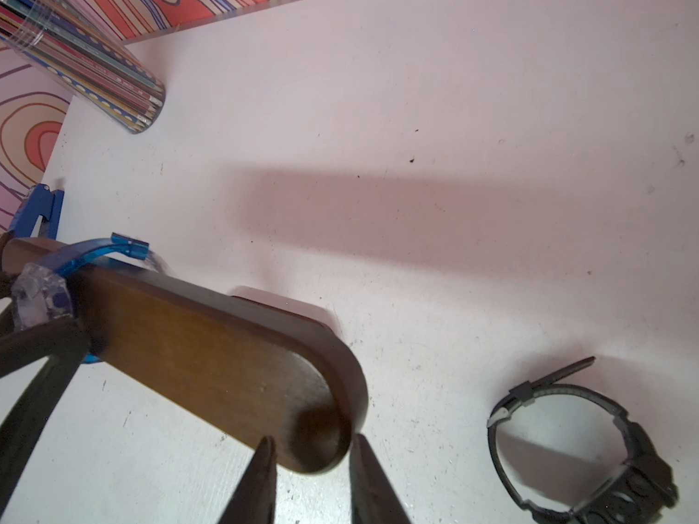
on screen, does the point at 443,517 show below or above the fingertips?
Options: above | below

below

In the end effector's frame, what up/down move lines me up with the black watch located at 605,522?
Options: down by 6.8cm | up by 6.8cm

down by 6.8cm

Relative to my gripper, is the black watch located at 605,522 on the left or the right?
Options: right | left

right

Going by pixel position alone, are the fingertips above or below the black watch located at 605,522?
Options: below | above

above

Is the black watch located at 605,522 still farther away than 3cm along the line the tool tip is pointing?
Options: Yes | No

No

